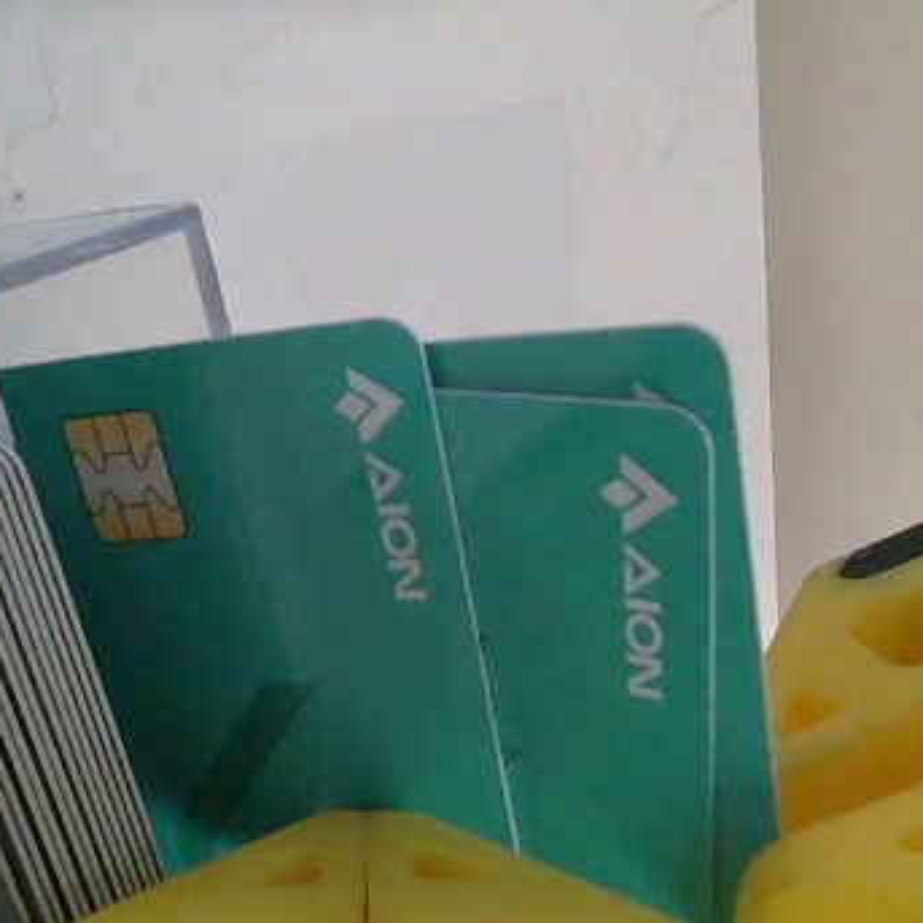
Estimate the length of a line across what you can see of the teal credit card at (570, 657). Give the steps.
Real span ≈ 1.6 cm
Edge pixels: (489, 660), (715, 654)
Span in pixels = √((715 − 489)² + (660 − 654)²) = 226 px
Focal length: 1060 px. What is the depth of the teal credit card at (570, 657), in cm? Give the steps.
Distance from the camera = focal length × real span ÷ span in pixels = 1060 × 1.6 ÷ 226 = 7.5 cm
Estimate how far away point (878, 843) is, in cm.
6.9
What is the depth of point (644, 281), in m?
0.383
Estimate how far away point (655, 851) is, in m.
0.080
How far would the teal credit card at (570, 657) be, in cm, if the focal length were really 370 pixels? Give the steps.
Distance from the camera = focal length × real span ÷ span in pixels = 370 × 1.6 ÷ 226 = 2.6 cm
